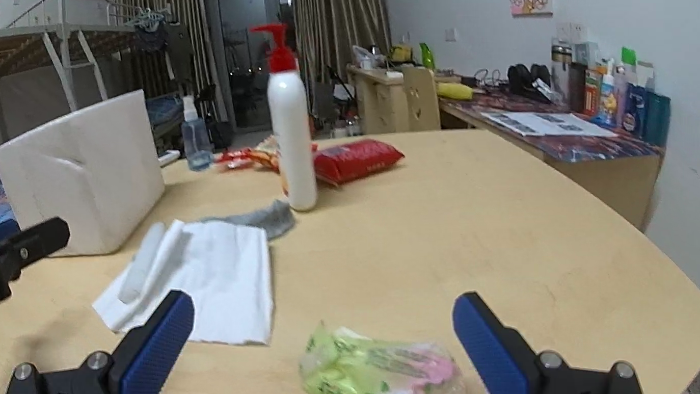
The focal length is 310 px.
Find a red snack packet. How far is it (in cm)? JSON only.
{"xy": [337, 165], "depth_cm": 38.0}
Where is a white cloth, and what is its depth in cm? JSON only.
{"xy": [218, 262], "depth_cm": 24.7}
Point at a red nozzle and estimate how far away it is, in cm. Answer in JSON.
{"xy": [280, 59], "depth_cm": 29.0}
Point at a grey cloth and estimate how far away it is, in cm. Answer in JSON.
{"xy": [277, 220], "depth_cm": 30.4}
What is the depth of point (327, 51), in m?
3.30
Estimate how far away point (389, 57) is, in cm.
264.1
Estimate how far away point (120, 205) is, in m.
0.31
